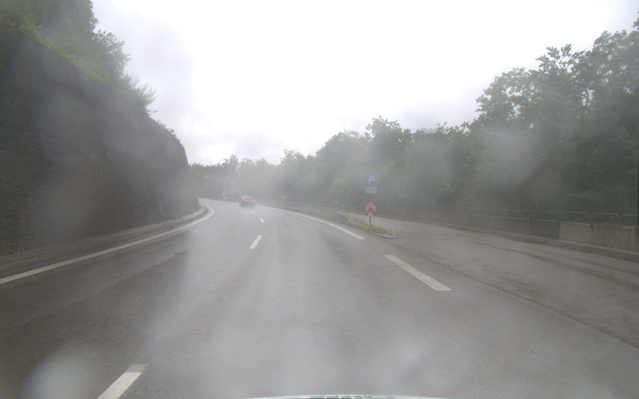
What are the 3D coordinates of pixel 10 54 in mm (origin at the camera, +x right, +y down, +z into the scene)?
(-8950, -3850, 15327)

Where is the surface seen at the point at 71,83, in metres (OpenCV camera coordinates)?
(-9.17, -3.89, 19.48)

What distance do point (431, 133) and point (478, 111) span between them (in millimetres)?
9874

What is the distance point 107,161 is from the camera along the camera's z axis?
70.5 feet

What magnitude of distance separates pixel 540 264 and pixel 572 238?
30.5 ft

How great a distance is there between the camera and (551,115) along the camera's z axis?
130ft

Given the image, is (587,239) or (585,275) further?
(587,239)

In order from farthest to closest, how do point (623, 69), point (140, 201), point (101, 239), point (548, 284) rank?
1. point (623, 69)
2. point (140, 201)
3. point (101, 239)
4. point (548, 284)

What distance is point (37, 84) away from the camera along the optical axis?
55.1 ft

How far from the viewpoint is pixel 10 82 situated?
590 inches

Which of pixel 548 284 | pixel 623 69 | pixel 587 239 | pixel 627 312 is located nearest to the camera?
pixel 627 312

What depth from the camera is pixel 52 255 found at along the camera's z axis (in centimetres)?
1326

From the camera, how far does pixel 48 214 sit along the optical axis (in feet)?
49.4

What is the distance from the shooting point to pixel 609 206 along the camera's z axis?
108 feet

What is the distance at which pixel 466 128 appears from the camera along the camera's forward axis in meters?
63.9

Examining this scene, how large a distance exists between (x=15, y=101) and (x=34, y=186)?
2390 millimetres

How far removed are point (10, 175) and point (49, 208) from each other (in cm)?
195

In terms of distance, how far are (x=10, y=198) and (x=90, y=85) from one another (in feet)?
32.2

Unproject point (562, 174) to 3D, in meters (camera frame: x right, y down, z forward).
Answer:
(13.11, -1.17, 29.64)

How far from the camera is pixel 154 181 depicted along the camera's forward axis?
28.9 m

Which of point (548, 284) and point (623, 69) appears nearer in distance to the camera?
point (548, 284)

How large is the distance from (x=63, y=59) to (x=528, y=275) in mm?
17145

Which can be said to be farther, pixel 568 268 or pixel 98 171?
pixel 98 171
